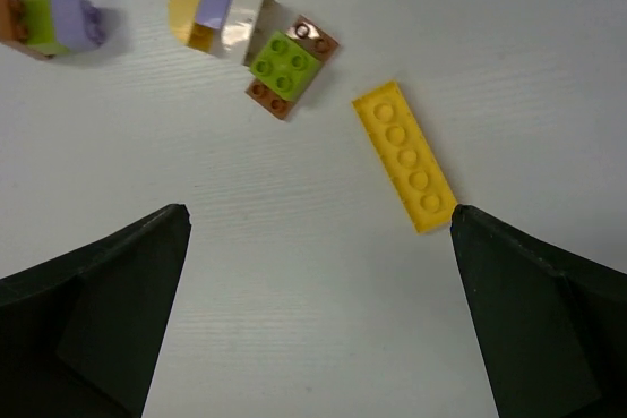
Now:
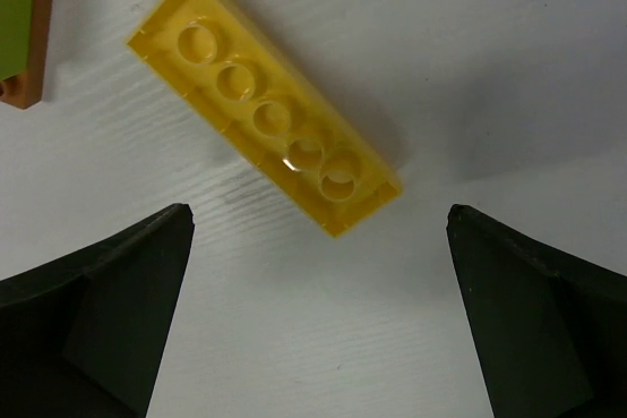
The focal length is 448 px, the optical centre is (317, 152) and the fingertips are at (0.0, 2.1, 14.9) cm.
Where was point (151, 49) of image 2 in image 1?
[359, 108]
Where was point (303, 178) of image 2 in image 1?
[412, 195]
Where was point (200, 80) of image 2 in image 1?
[376, 129]
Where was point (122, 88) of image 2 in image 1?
[329, 125]
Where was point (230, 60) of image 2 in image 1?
[395, 124]
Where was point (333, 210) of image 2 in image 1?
[422, 218]
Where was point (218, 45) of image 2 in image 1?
[392, 116]
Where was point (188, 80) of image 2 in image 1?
[371, 127]
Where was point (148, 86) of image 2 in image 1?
[344, 128]
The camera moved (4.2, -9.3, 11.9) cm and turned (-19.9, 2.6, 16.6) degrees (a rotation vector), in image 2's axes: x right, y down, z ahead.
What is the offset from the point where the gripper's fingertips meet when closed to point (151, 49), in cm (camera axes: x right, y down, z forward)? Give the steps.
Same point in image 1: (359, 108)
Lens distortion: small
With the camera's turn undone = (359, 108) rotated by (19.9, -2.6, -16.6) degrees = (302, -68)
Parallax in x = 302 - 151 = 151 px
Pixels from centre = 302 - 317 = -15 px
Depth = (focal length * move right - pixels from centre * move ahead) / parallax = (448 * 4.2 - (-15) * 11.9) / 151 = (1881.6 - (-178.5)) / 151 = 2060.1 / 151 = 13.6 cm
Right of the camera = (x - centre x) * depth / focal length = (151 - 317) * 13.6 / 448 = -5.0 cm
Down from the camera = (y - centre y) * depth / focal length = (49 - 152) * 13.6 / 448 = -3.1 cm
From the fingertips = (right, down, depth) - fingertips = (-5.0, -3.1, 13.6) - (0.0, 2.1, 14.9) = (-5.0, -5.2, -1.3) cm
Between the fingers? no
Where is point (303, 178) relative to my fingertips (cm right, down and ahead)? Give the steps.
Same point in image 1: (412, 195)
Lens distortion: small
With the camera's turn undone = (412, 195) rotated by (19.9, -2.6, -16.6) degrees = (380, 12)
Parallax in y = 12 - 178 = -166 px
Pixels from centre = 12 - 152 = -140 px
Depth = (focal length * move down - pixels from centre * move ahead) / parallax = (448 * (-9.3) - (-140) * 11.9) / (-166) = (-4166.4 - (-1666)) / (-166) = -2500.4 / (-166) = 15.1 cm
Right of the camera = (x - centre x) * depth / focal length = (303 - 317) * 15.1 / 448 = -0.5 cm
Down from the camera = (y - centre y) * depth / focal length = (178 - 152) * 15.1 / 448 = 0.9 cm
From the fingertips = (right, down, depth) - fingertips = (-0.5, 0.9, 15.1) - (0.0, 2.1, 14.9) = (-0.5, -1.2, 0.2) cm
Between the fingers? maybe
